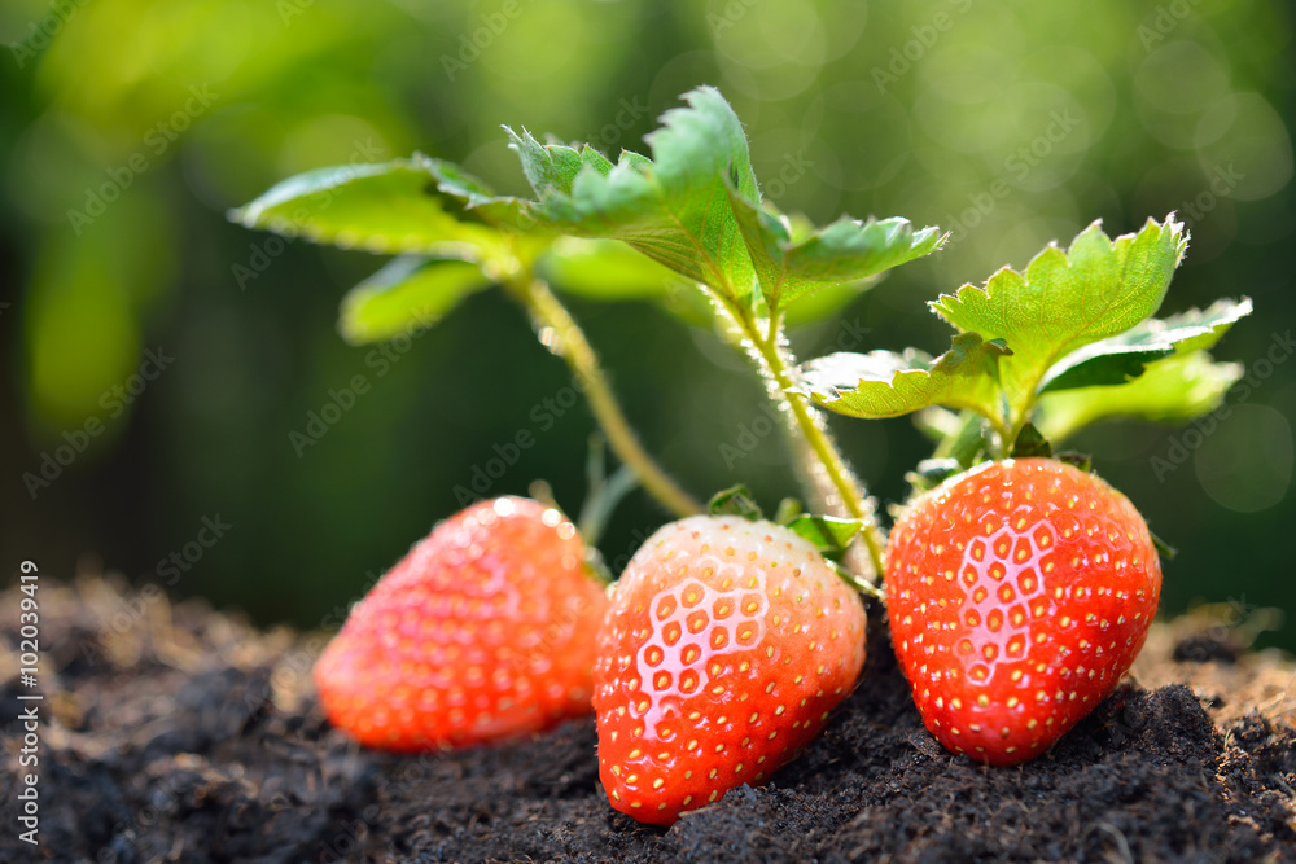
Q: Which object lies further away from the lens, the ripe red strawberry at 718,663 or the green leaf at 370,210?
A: the green leaf
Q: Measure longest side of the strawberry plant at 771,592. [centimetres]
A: 11.6 cm
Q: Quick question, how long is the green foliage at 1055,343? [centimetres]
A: 5.1 cm
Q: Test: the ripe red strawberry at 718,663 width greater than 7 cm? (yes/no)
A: no
